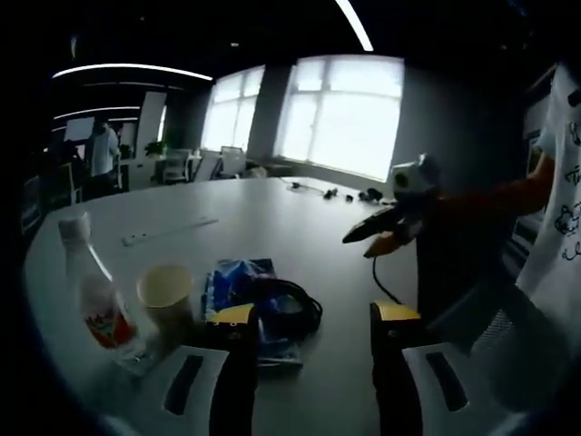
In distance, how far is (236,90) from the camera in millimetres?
2988

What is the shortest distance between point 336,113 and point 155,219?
2487mm

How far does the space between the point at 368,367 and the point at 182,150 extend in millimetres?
3482

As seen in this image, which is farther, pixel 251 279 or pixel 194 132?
pixel 194 132

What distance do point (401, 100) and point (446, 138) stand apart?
679 mm

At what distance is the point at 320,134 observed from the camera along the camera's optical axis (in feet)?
8.04

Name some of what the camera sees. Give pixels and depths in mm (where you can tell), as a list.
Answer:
- white table (273, 205): 786 mm
- thin white strip (169, 230): 412 mm
- clear bottle (95, 295)
- paper cup (166, 291): 162 mm
- black cord (380, 285)
- blue packet (238, 274): 264 mm

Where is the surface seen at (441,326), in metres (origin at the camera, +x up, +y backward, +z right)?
(-0.161, -0.212, 0.208)

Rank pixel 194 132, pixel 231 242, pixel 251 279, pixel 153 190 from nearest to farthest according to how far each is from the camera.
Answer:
pixel 251 279 → pixel 231 242 → pixel 153 190 → pixel 194 132

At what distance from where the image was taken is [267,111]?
265.7 cm

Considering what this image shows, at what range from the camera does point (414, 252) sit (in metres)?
0.57

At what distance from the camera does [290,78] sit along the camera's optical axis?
2.37 metres

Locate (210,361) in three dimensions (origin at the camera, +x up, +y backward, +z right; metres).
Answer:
(-0.052, -0.052, -0.037)

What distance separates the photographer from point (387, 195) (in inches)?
84.88

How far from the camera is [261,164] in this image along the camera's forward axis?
2.53 meters

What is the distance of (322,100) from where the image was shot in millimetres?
2310

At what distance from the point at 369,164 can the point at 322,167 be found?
0.61 m

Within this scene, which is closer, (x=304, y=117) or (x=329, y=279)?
(x=329, y=279)
